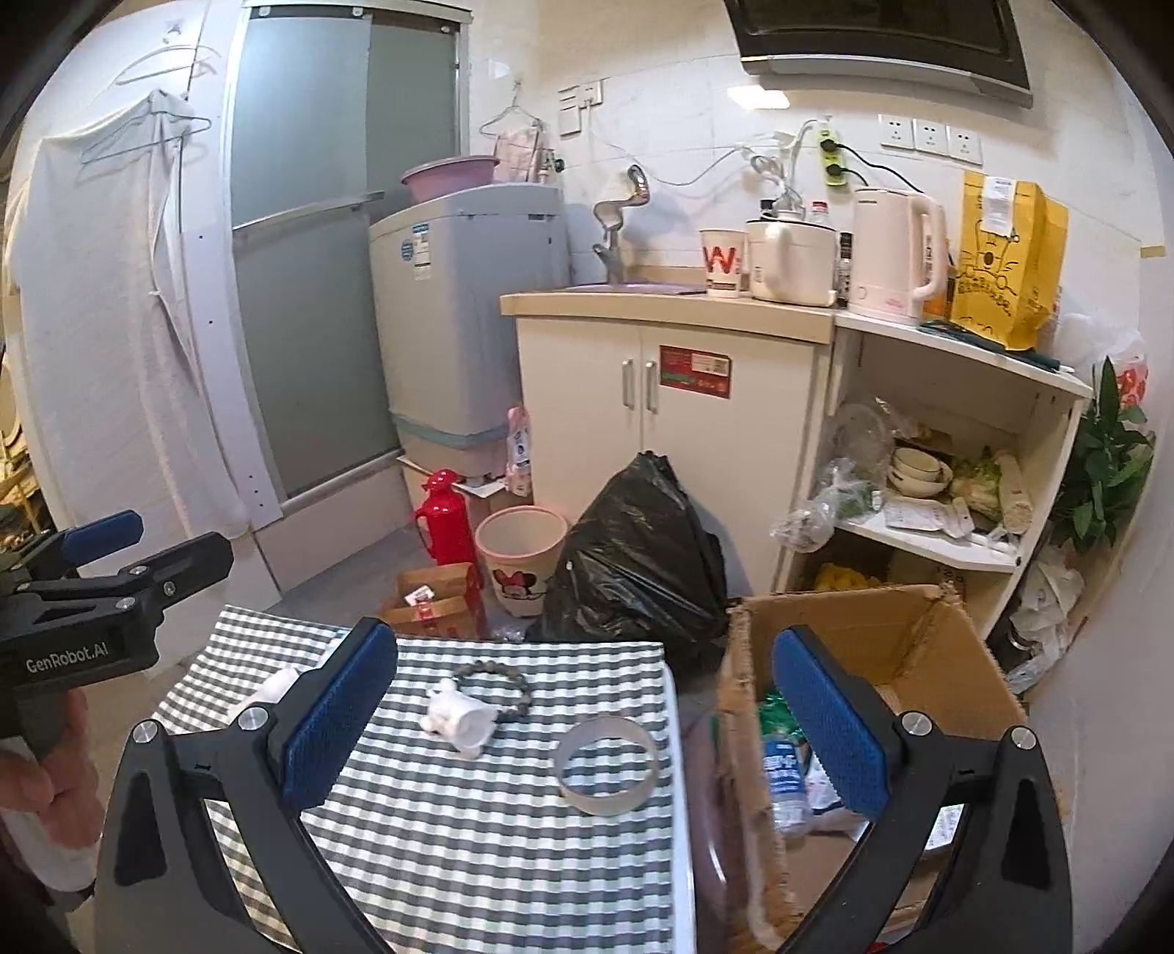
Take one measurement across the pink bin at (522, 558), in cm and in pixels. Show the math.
Real span ≈ 27.6 cm
Edge pixels: (499, 602), (530, 506)
Apparent span = sqrt((530 - 499)^2 + (602 - 506)^2) = 101 px
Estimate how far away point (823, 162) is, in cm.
73.7
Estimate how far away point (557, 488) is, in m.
1.185
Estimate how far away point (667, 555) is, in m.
0.843
